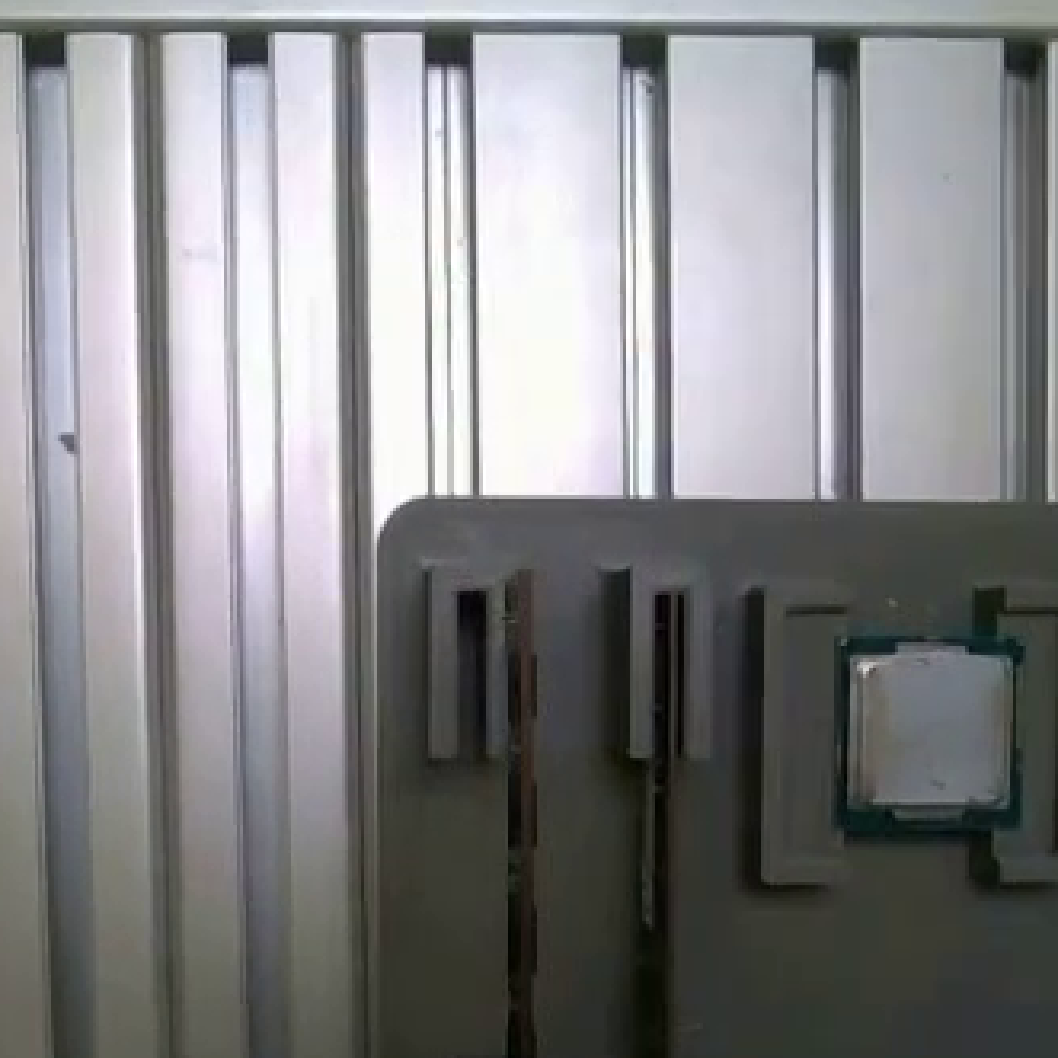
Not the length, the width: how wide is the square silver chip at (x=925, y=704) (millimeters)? 32 mm
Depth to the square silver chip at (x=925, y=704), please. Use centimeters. 23.8 cm
